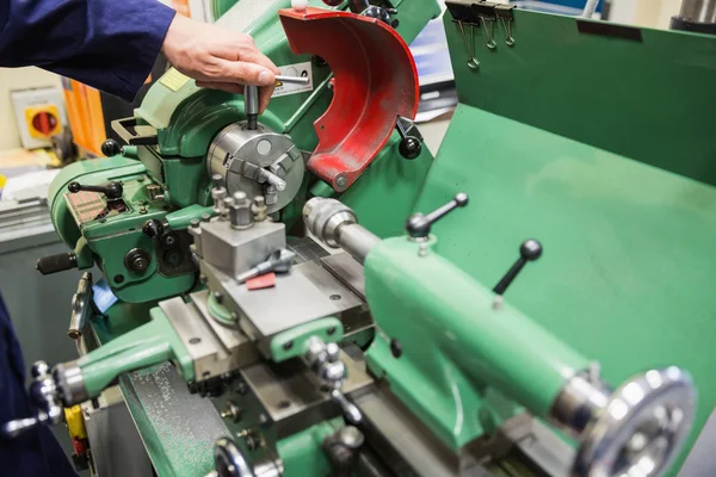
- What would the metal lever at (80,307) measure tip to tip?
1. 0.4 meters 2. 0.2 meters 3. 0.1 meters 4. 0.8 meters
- 3.
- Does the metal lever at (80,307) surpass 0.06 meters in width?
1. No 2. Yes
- 1.
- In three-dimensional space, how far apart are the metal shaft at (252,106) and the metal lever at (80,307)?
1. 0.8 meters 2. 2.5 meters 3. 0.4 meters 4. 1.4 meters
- 3.
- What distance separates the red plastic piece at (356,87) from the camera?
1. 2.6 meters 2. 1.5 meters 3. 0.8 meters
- 2.
